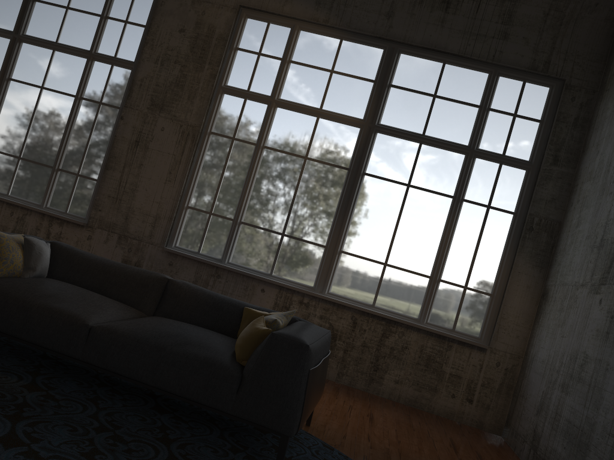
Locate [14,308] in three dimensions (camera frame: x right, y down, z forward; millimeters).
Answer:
(-1964, 410, 3564)

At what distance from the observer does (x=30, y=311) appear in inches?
140

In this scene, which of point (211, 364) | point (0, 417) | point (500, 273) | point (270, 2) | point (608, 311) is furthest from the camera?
point (270, 2)

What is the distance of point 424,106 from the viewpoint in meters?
6.73

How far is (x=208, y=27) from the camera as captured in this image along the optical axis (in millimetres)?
7108

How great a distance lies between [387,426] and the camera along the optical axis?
5.17m

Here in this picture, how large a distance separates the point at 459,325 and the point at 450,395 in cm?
84

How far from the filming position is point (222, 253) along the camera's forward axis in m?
6.93

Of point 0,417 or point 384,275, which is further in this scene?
point 384,275

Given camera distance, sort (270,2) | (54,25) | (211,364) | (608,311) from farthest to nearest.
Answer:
1. (54,25)
2. (270,2)
3. (608,311)
4. (211,364)

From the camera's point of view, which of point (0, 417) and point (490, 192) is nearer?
point (0, 417)

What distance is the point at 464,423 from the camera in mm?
6318

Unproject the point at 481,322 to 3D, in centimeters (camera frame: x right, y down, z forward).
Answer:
(211, 92, 645)

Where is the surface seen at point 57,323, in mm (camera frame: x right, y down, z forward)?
(-1639, 505, 3497)

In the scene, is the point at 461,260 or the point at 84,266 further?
the point at 461,260

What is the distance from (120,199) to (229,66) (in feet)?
7.54

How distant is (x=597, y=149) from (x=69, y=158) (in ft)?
21.8

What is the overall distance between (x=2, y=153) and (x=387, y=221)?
541 centimetres

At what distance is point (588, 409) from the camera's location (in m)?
4.25

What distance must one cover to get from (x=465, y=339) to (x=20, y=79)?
6.97m

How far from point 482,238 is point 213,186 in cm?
349

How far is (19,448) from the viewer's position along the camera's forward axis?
2621 millimetres

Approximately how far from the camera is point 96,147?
23.8 feet
